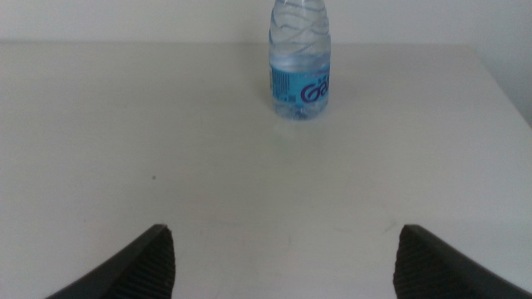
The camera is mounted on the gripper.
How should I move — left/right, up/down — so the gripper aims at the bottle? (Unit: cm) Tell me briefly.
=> I'd say 2.7 cm right and 2.0 cm up.
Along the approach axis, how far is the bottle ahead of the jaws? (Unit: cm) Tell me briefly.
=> About 29.8 cm.
